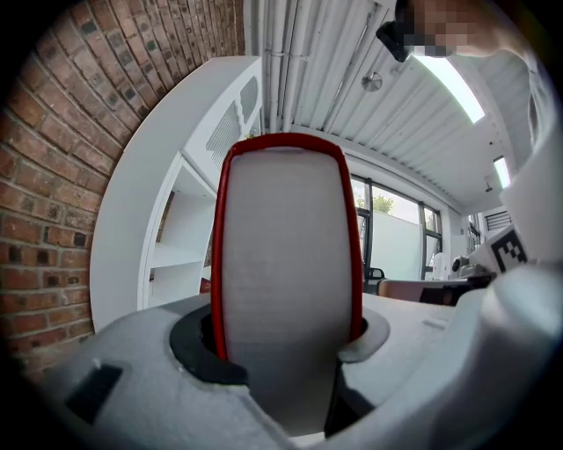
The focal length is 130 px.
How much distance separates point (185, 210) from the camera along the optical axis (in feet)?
1.593

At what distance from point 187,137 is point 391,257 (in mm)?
2989

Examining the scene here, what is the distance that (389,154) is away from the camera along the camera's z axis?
5.929 ft

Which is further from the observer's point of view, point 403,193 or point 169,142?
point 403,193

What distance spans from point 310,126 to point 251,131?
56.01 inches

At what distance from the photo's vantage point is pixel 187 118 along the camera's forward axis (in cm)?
25.1

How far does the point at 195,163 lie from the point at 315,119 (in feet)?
6.707

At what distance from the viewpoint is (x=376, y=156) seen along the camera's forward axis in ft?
6.026

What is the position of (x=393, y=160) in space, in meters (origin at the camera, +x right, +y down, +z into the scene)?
(2.052, -1.133, 1.881)

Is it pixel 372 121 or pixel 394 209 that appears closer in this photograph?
pixel 372 121

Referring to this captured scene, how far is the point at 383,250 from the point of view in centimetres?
201.3

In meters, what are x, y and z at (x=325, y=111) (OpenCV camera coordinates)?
(0.612, -1.540, 1.475)

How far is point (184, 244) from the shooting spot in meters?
0.460

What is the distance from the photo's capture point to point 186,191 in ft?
1.475

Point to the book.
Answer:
[285,254]

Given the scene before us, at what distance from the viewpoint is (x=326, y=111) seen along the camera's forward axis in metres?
1.473

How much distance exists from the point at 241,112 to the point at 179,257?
604mm

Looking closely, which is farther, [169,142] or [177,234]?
[177,234]
